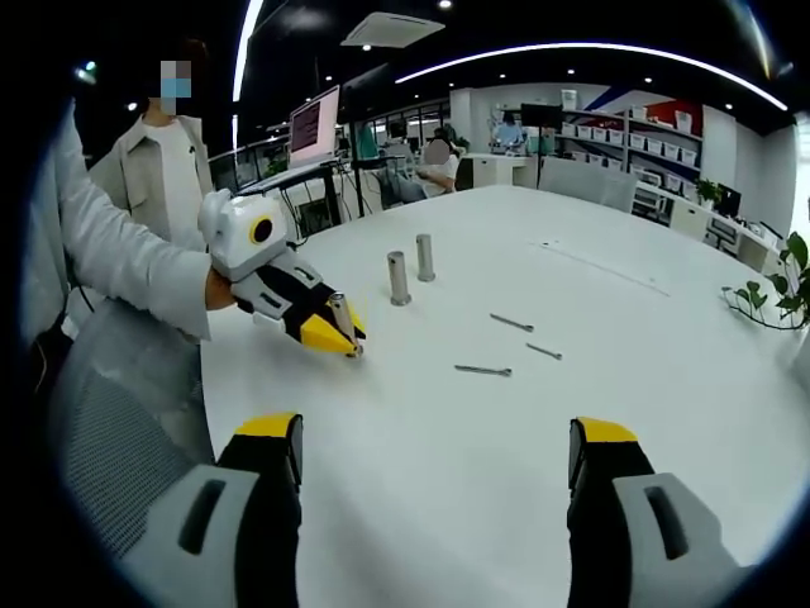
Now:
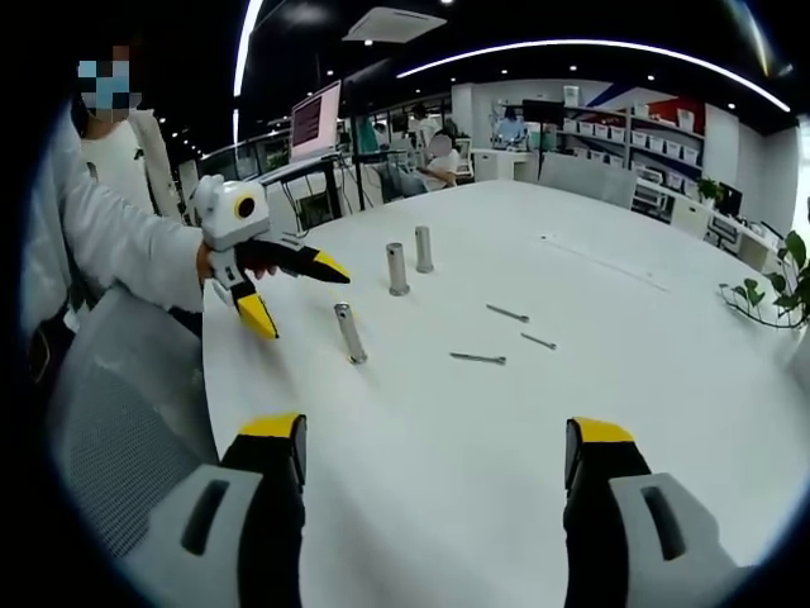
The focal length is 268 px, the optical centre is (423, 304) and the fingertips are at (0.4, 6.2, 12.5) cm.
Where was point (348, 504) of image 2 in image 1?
[347, 507]
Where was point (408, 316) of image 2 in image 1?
[410, 326]
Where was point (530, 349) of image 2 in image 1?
[535, 359]
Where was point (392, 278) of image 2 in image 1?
[394, 287]
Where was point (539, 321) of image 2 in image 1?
[543, 329]
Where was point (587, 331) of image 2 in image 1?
[591, 338]
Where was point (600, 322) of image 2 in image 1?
[604, 329]
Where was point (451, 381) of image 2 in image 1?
[455, 393]
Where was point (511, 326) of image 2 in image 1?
[516, 335]
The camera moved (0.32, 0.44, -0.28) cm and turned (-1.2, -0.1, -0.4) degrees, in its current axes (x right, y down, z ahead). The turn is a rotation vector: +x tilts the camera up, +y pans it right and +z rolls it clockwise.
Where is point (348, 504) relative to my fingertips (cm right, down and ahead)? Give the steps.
Match in image 1: (347, 507)
Lens distortion: too large to triangulate
Estimated depth ≈ 13.6 cm
Right of the camera ≈ -5.0 cm
Down from the camera ≈ 13.4 cm
From the fingertips = (right, down, depth) - fingertips = (-5.0, 13.4, 13.6) - (0.4, 6.2, 12.5) = (-5.4, 7.2, 1.1) cm
Between the fingers? no
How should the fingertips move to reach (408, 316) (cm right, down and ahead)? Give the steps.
Match in image 1: (410, 326)
Lens distortion: small
With the camera's turn undone = (410, 326) rotated by (1.2, 0.1, 0.4) degrees = (410, 320)
Parallax in y = 320 - 316 = 4 px, too small to triangulate
Estimated depth ≈ 30.2 cm
Right of the camera = (x - centre x) · depth / focal length = (408 - 423) · 30.2 / 268 = -1.7 cm
Down from the camera = (y - centre y) · depth / focal length = (316 - 304) · 30.2 / 268 = 1.4 cm
From the fingertips = (right, down, depth) - fingertips = (-1.7, 1.4, 30.2) - (0.4, 6.2, 12.5) = (-2.1, -4.8, 17.7) cm
Between the fingers? no
